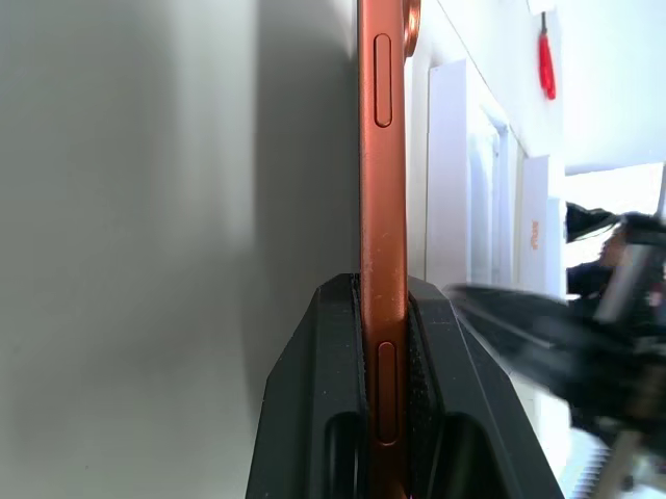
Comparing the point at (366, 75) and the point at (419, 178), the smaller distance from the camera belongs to the point at (366, 75).
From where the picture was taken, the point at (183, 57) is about 10.0 cm away.
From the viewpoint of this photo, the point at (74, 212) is 7.9 cm away.
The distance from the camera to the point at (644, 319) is 15.6 cm.
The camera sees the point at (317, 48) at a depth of 14.3 cm.
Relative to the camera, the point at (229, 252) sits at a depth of 10.6 cm.
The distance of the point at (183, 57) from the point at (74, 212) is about 4.7 cm.
